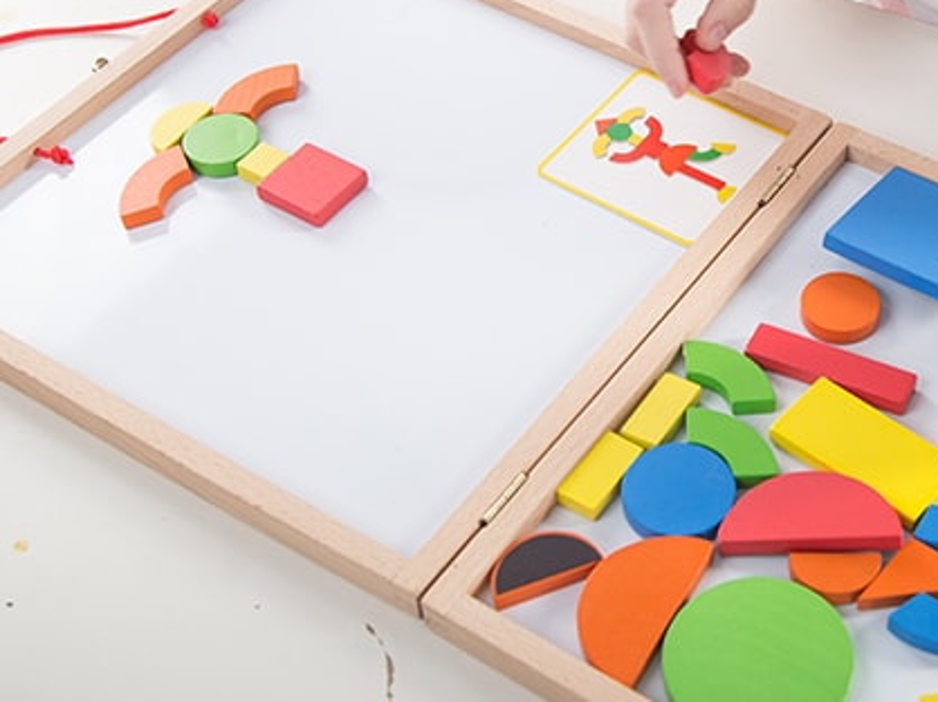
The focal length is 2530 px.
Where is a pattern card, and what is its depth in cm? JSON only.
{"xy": [660, 155], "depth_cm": 94.9}
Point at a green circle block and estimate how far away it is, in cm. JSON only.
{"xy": [759, 664], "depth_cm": 79.0}
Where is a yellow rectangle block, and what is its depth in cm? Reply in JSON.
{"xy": [867, 447], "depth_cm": 84.5}
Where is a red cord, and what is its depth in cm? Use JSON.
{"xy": [16, 39], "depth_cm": 100.8}
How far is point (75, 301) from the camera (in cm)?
89.9
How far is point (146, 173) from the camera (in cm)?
93.7
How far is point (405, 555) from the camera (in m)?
0.824
